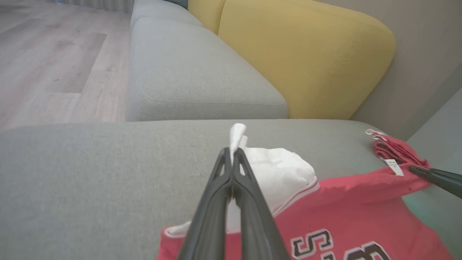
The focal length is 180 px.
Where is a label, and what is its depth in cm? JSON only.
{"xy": [390, 161], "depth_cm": 30.0}
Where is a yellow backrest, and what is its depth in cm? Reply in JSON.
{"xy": [318, 47], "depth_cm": 62.2}
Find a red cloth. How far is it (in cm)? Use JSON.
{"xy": [353, 219], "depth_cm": 26.9}
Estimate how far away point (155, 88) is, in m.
0.50
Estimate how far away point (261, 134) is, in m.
0.39
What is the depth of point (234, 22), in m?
1.15
